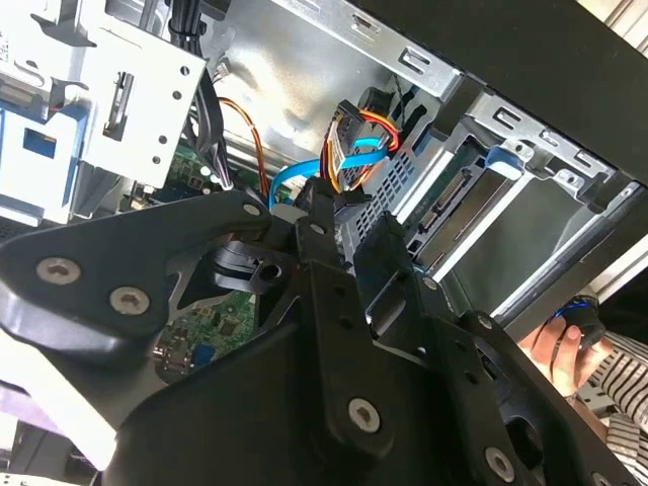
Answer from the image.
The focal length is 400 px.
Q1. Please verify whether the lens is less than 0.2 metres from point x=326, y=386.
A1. Yes.

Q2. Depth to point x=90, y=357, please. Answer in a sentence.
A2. I'd say 0.063 metres.

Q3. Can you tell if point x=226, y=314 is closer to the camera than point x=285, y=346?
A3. No.

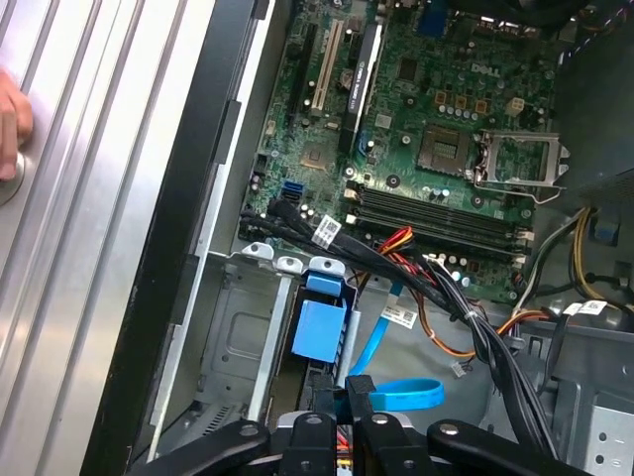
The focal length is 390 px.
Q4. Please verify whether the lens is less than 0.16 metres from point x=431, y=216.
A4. No.

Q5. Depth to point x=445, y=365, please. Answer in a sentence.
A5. I'd say 0.338 metres.

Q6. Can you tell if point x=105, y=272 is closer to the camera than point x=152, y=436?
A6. No.

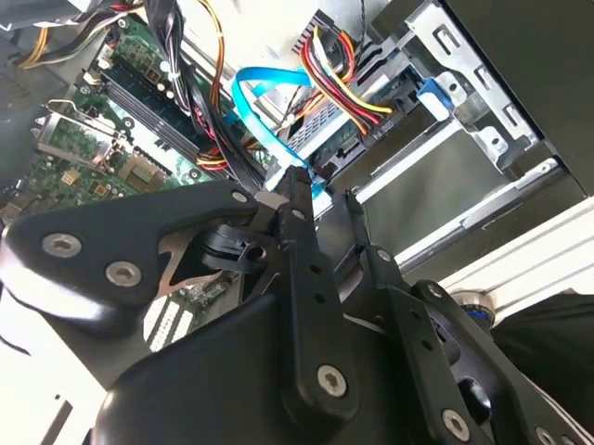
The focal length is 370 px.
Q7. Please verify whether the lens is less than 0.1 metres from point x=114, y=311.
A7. Yes.

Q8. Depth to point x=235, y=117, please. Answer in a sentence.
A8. I'd say 0.280 metres.

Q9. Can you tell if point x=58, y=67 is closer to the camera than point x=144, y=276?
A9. No.

